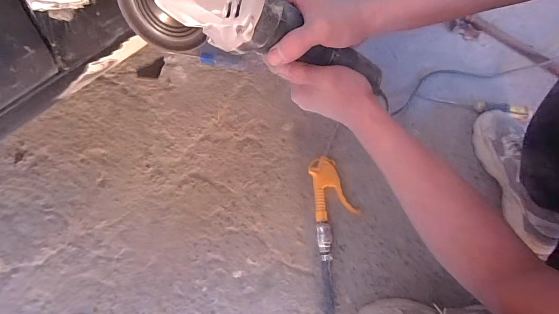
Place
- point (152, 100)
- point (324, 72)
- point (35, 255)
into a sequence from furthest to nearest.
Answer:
point (152, 100), point (35, 255), point (324, 72)

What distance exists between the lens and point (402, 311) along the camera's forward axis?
1.592 feet

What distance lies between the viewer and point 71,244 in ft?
1.768

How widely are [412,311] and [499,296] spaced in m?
0.239

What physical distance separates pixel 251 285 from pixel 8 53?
0.447 meters

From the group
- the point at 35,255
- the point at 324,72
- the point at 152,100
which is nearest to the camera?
the point at 324,72

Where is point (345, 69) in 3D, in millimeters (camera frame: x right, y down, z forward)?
(72, -96, 340)

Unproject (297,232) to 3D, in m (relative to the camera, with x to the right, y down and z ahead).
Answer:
(0.033, 0.138, 0.571)

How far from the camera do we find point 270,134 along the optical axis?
64.0 centimetres

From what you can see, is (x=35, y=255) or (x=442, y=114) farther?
(x=442, y=114)

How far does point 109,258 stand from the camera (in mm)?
537

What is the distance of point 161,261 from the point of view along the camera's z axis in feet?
1.773

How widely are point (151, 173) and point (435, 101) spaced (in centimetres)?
61.5

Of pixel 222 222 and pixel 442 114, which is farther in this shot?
pixel 442 114

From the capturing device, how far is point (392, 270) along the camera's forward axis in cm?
56.0

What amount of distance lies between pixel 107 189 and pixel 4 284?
21.2 centimetres

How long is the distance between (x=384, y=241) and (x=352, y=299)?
0.400 ft

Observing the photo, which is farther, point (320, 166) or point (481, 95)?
point (481, 95)

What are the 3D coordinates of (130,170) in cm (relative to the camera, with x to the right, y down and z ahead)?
(-28.3, 2.6, 59.1)

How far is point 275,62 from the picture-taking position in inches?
11.74

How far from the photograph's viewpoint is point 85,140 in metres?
0.608

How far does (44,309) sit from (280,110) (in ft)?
1.774

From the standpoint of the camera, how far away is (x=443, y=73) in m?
0.716
